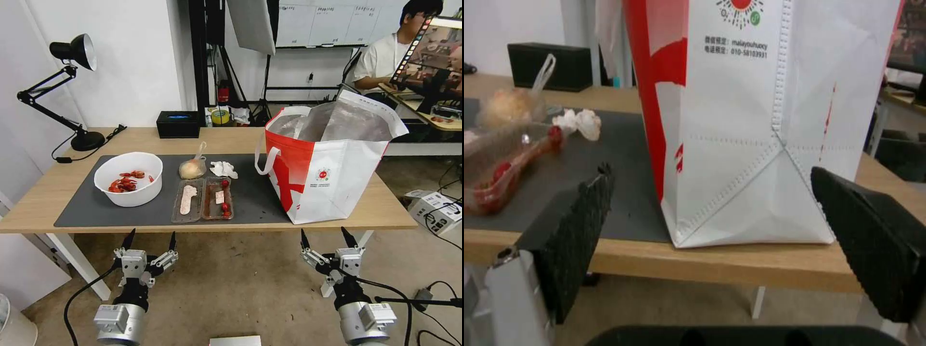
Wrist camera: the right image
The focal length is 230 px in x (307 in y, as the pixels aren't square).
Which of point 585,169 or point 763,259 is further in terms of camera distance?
point 585,169

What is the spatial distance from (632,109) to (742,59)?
484 mm

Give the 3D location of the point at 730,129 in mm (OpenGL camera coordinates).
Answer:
(33, 33, -230)

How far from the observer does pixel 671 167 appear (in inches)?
9.79

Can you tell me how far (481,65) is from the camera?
83.3 centimetres

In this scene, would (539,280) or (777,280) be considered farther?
(777,280)

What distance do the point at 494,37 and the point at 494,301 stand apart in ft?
3.454

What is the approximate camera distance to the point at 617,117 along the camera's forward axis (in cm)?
57.7

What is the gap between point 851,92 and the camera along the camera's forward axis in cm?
22.9

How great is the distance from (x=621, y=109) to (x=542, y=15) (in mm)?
440

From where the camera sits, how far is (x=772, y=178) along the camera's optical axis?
0.801 feet

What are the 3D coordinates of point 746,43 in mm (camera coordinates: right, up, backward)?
(44, 88, -209)

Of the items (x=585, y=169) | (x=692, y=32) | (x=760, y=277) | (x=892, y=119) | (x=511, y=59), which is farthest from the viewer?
(x=892, y=119)

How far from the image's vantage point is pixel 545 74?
51.1cm

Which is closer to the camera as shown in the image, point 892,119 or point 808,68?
point 808,68

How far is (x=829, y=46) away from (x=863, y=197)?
0.164 meters

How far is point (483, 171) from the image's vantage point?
13.06 inches

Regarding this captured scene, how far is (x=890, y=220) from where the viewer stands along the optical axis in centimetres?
8.0

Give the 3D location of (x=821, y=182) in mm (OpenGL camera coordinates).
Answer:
(61, -3, -114)

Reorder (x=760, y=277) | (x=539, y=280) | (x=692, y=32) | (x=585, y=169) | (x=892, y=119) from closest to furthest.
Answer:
(x=539, y=280)
(x=692, y=32)
(x=760, y=277)
(x=585, y=169)
(x=892, y=119)

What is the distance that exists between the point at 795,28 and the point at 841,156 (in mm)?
114

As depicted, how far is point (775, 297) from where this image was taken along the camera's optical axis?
1188mm

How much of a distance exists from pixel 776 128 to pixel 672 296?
106.5 centimetres
